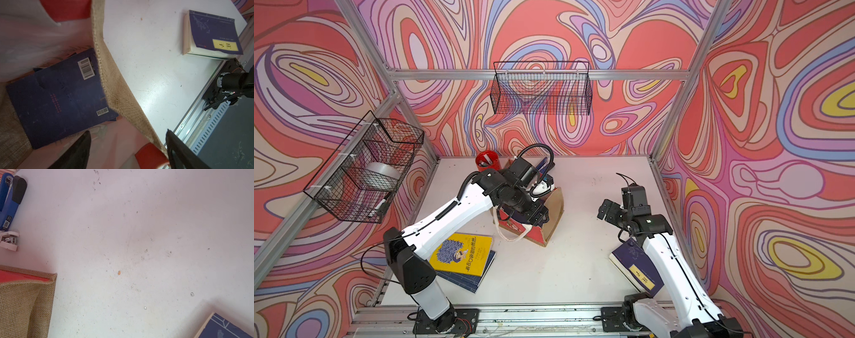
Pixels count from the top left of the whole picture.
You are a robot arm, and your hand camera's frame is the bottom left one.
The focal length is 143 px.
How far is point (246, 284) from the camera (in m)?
0.211
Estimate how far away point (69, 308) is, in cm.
31.6
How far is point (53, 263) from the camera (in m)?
0.345
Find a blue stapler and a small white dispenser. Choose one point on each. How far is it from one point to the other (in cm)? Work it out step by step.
Blue stapler: pixel (8, 201), depth ≈ 39.8 cm
Small white dispenser: pixel (7, 241), depth ≈ 39.0 cm
Gap in the image plane ≈ 10.4 cm
Depth gap = 39.8 - 39.0 = 0.8 cm
Distance = sqrt(gap in the image plane^2 + depth gap^2) = sqrt(10.4^2 + 0.8^2) = 10.4 cm
